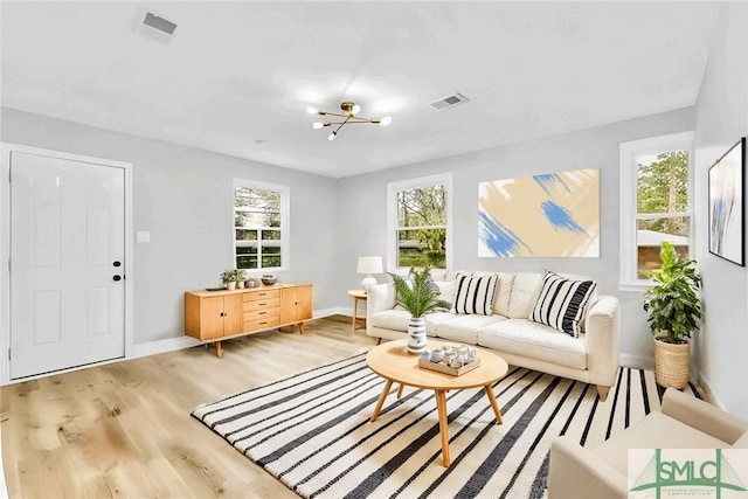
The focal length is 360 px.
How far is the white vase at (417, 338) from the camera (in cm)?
264.3
